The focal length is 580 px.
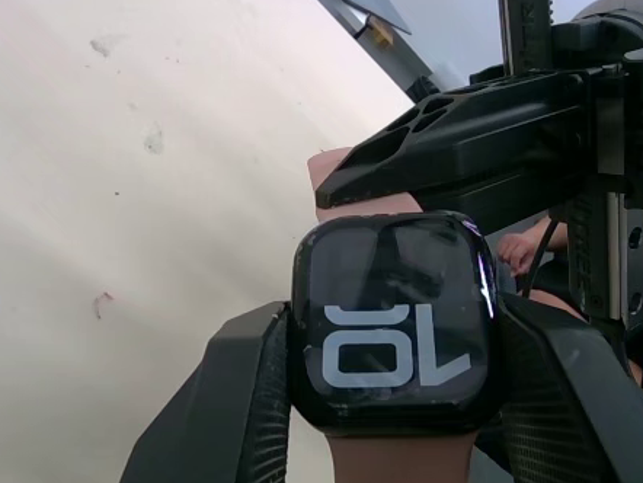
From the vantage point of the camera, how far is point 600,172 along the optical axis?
145 mm

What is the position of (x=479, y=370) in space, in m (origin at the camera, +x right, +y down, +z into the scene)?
(0.024, 0.019, 0.085)

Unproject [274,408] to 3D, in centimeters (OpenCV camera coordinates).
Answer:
(-0.7, 2.3, 8.0)

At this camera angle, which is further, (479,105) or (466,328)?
(479,105)

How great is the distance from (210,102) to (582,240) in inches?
9.24

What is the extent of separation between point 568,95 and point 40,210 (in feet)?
0.570

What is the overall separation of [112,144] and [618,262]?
8.07 inches

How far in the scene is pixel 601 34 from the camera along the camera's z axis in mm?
144

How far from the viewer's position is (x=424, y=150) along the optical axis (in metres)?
0.114

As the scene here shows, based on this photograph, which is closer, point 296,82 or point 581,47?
point 581,47

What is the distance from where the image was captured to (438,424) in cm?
8.3

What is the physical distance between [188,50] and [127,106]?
9.2 cm

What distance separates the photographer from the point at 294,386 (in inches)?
3.48

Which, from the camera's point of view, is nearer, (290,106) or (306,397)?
(306,397)

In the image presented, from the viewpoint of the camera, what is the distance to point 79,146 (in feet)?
0.784

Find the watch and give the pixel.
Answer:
(393, 325)

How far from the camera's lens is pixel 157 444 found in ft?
0.209

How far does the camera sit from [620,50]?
0.470ft
